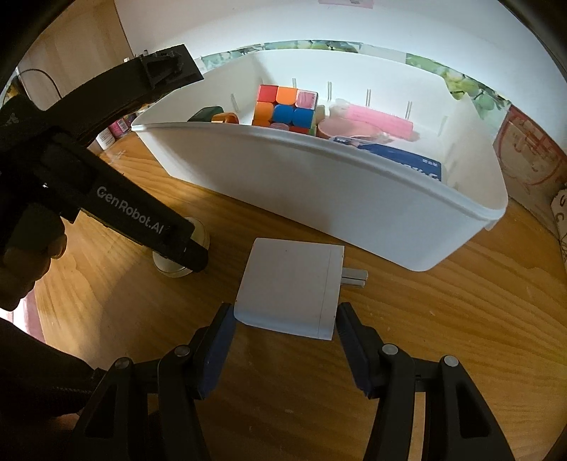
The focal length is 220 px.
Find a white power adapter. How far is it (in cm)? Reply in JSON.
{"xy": [290, 287], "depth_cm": 11.2}
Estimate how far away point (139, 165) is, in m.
0.265
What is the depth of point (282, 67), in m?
0.249
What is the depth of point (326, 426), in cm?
10.1
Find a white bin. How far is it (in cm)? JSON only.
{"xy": [319, 198], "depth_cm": 12.5}
